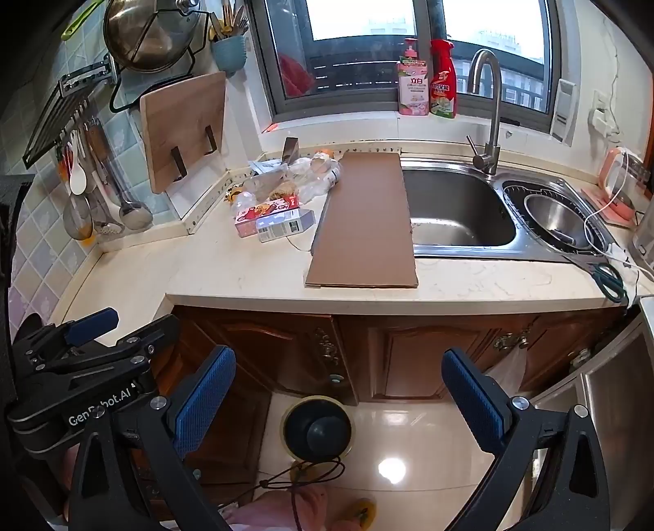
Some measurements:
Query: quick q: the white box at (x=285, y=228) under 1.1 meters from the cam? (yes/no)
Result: yes
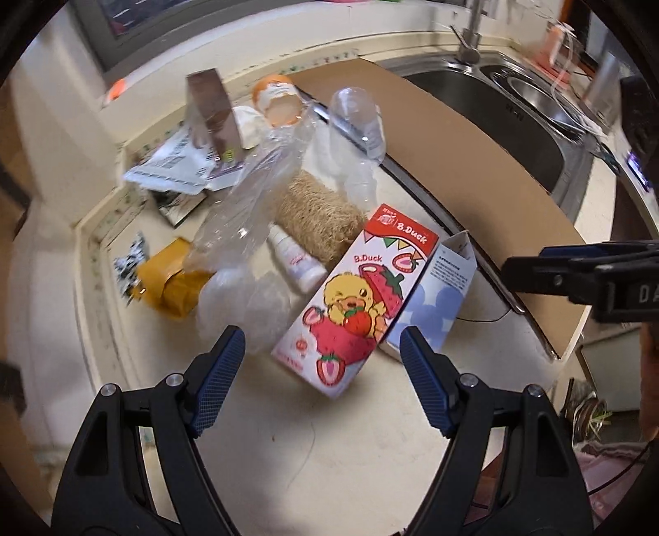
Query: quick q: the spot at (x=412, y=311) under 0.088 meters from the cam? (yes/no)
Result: no
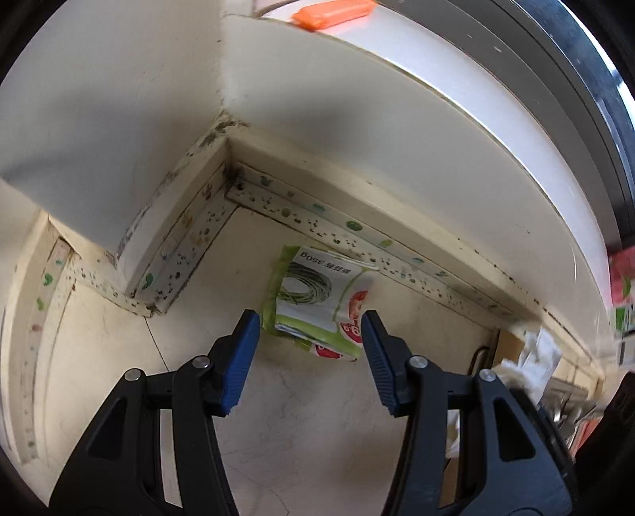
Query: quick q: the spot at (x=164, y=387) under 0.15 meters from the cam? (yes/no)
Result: yes
